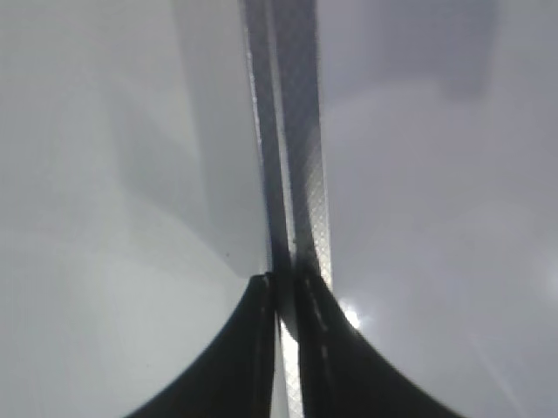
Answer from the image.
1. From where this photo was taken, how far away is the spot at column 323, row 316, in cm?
9.3 centimetres
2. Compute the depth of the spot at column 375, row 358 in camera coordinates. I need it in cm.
7.9 centimetres
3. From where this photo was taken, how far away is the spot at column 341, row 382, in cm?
7.0 centimetres
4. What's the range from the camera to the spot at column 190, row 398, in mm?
65 millimetres
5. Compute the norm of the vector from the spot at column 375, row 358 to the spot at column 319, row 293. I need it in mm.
27 millimetres
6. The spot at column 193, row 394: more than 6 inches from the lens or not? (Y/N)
N
